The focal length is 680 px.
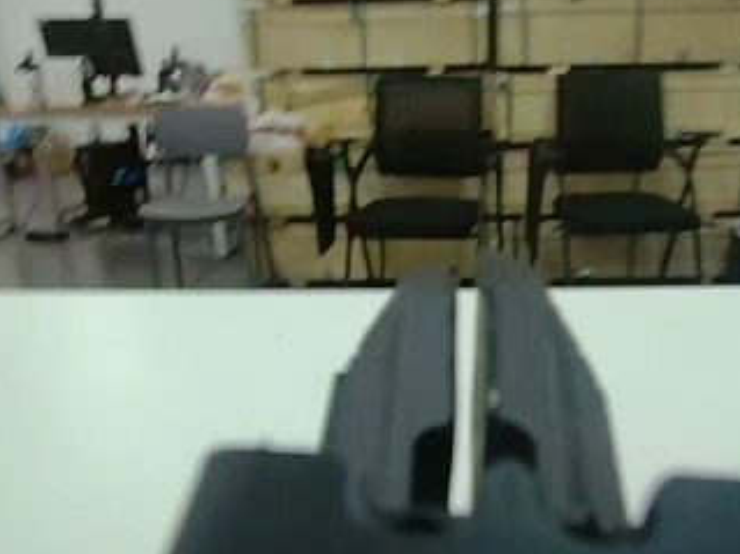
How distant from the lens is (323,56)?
2759 millimetres

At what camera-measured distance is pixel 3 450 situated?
400 mm

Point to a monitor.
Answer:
(91, 47)

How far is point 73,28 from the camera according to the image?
11.457 feet

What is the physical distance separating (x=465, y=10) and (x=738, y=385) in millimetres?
2452

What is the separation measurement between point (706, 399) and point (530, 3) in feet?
8.129

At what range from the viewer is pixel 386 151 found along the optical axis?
2646 mm

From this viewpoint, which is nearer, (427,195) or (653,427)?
(653,427)

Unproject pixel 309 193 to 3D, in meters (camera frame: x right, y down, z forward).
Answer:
(-0.222, -0.312, 2.675)

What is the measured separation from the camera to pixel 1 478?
376mm

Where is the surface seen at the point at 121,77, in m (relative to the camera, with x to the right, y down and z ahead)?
(-1.175, -0.947, 3.559)

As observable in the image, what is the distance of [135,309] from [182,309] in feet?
0.129

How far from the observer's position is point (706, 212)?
2710 millimetres

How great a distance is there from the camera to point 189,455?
1.255 ft

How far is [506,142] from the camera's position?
2655 mm

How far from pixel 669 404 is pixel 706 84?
8.458ft
